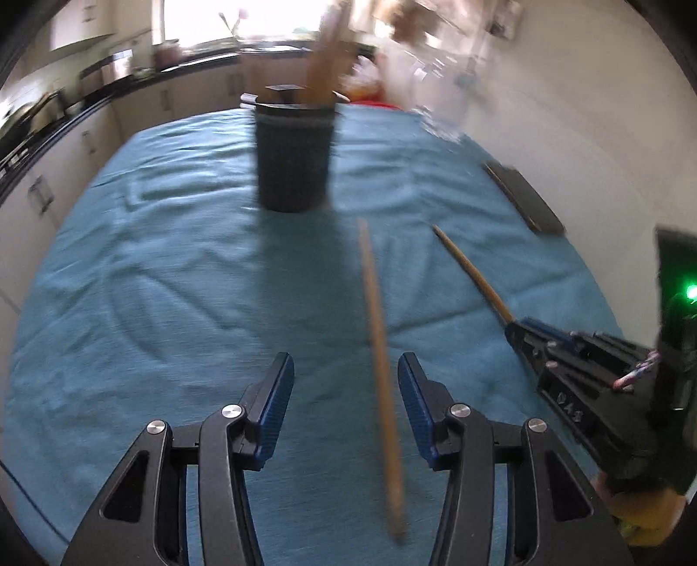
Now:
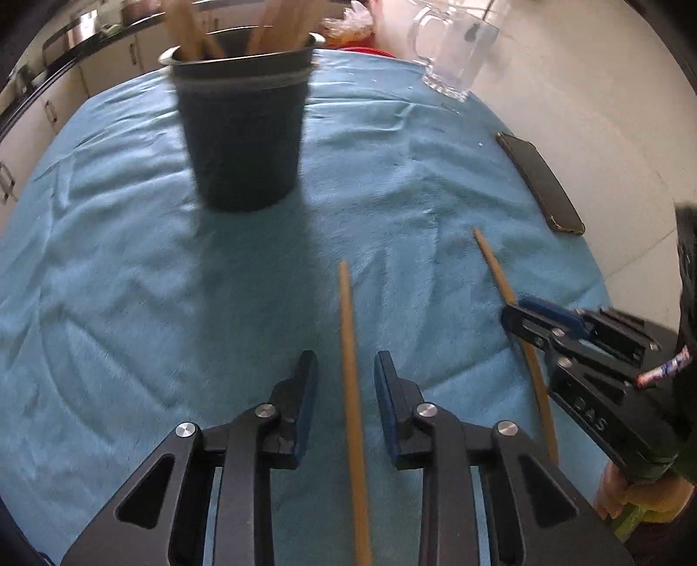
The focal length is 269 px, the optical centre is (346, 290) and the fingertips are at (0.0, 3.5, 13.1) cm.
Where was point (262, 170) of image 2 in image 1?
[306, 183]
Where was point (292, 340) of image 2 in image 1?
[327, 286]
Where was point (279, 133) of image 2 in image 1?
[316, 160]
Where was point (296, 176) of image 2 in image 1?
[324, 193]
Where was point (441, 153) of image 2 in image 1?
[437, 180]
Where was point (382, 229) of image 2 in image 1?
[390, 226]
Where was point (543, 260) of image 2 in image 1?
[525, 250]
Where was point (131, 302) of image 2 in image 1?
[202, 263]
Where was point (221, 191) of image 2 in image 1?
[277, 197]
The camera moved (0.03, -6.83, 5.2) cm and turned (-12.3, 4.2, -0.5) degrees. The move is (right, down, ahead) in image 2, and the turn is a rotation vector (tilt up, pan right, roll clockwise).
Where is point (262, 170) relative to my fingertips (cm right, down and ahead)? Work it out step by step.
Same point in image 1: (306, 183)
Lens distortion: noticeable, but triangulation still works here
Corrected for the turn = (306, 183) rotated by (12.3, -4.2, 0.5) degrees = (281, 106)
Disparity in y = 106 - 170 = -64 px
Pixels from centre = 106 - 290 = -184 px
Depth = (focal length * move down - pixels from centre * move ahead) / disparity = (269 * (-6.83) - (-184) * 5.2) / (-64) = (-1837.27 - (-956.8)) / (-64) = -880.47 / (-64) = 13.8 cm
Right of the camera: about -4.8 cm
Down from the camera: about -6.9 cm
From the fingertips = (right, down, depth) - fingertips = (-4.8, -6.9, 13.8) - (0.0, 3.5, 13.1) = (-4.8, -10.4, 0.7) cm
Would closing now pinch that exact spot? no
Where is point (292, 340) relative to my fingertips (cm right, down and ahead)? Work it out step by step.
Same point in image 1: (327, 286)
Lens distortion: small
Corrected for the turn = (327, 286) rotated by (12.3, -4.2, 0.5) degrees = (306, 227)
Disparity in y = 227 - 340 = -113 px
Pixels from centre = 227 - 290 = -63 px
Depth = (focal length * move down - pixels from centre * move ahead) / disparity = (269 * (-6.83) - (-63) * 5.2) / (-113) = (-1837.27 - (-327.6)) / (-113) = -1509.67 / (-113) = 13.4 cm
Right of the camera: about -2.8 cm
Down from the camera: about 2.6 cm
From the fingertips = (right, down, depth) - fingertips = (-2.8, 2.6, 13.4) - (0.0, 3.5, 13.1) = (-2.8, -0.9, 0.3) cm
Would closing now pinch that exact spot? maybe
